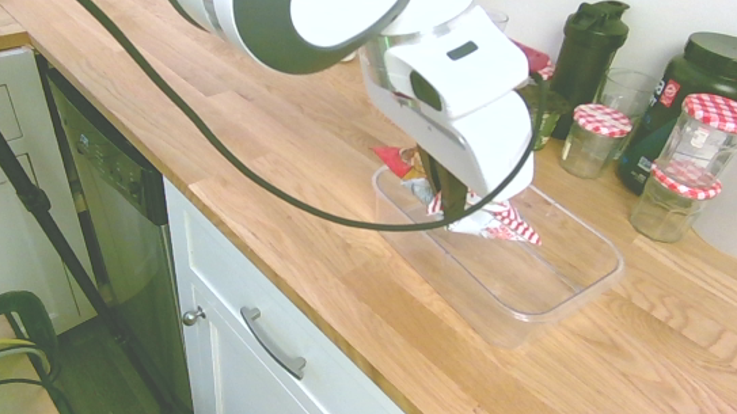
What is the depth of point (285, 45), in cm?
28.6
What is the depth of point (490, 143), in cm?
34.5
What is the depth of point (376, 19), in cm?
29.8
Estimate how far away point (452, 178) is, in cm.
46.2
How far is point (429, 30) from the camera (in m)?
0.346
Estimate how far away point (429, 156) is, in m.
0.468
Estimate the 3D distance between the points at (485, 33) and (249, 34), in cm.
16.0
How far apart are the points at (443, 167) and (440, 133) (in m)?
0.055
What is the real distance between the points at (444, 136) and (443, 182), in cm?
7.9
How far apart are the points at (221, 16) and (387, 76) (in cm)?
12.9
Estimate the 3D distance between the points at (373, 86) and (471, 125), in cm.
17.0
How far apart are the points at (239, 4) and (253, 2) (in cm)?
0.9
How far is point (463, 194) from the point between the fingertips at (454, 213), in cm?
3.4
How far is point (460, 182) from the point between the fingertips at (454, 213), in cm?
5.3
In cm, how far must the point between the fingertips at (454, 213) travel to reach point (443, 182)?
5.9
